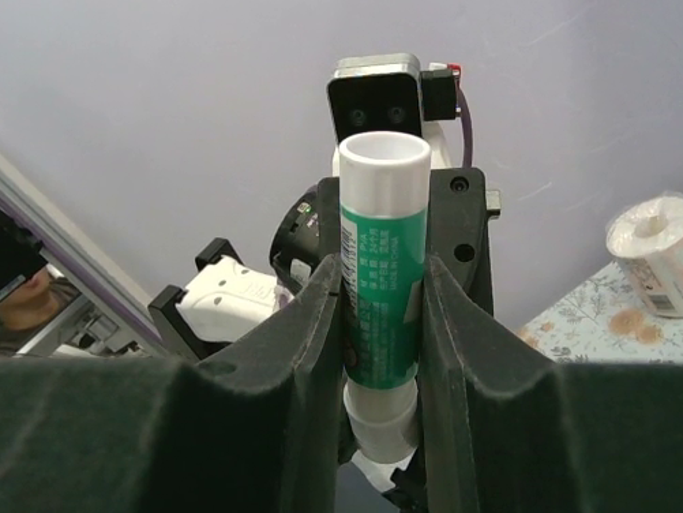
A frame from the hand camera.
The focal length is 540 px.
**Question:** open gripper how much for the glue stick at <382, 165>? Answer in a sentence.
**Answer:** To fit around the glue stick at <382, 165>, the fingers should spread 0.6 in.

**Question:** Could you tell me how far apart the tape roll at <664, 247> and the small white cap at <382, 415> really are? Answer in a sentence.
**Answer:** The actual distance between the tape roll at <664, 247> and the small white cap at <382, 415> is close to 21.8 in.

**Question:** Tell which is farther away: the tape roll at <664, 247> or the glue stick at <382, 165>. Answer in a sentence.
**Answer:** Comparing the glue stick at <382, 165> and the tape roll at <664, 247>, the more distant object is the tape roll.

